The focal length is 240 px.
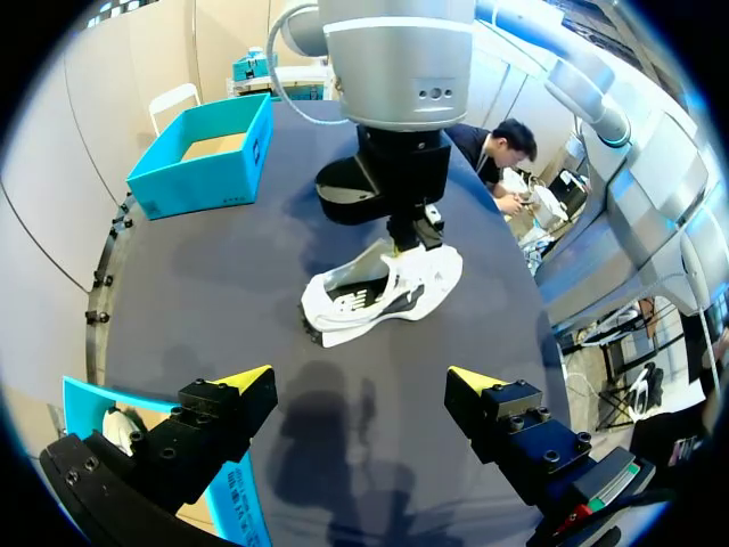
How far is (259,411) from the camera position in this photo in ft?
0.281

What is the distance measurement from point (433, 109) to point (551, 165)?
3.254m

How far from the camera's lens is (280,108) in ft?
2.398

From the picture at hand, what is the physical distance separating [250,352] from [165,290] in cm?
22.2

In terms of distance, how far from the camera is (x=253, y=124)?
1.318 feet

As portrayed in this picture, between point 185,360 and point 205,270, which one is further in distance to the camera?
point 205,270

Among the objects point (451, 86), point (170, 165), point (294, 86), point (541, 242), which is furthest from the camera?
point (294, 86)

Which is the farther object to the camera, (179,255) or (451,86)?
(179,255)

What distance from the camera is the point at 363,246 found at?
0.454 metres

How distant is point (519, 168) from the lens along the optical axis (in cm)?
221.5

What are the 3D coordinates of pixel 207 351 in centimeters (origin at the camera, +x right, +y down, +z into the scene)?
(-24.6, 11.6, 31.5)

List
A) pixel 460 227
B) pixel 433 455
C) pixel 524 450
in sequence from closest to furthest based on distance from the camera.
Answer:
pixel 524 450, pixel 433 455, pixel 460 227

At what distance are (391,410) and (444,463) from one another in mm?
134

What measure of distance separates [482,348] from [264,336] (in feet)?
1.224

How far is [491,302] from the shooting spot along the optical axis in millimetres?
437

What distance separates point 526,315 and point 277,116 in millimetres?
981

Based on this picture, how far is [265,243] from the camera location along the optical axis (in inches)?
16.81

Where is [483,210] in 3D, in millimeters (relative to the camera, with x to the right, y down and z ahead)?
(328, -186, 575)

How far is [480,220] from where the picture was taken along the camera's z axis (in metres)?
0.551

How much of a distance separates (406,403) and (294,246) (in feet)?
1.087

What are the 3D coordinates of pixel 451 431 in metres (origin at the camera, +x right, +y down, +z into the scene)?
(0.143, 0.243, 0.310)

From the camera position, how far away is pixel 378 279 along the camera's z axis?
0.378 metres

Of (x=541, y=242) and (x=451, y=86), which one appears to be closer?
(x=451, y=86)
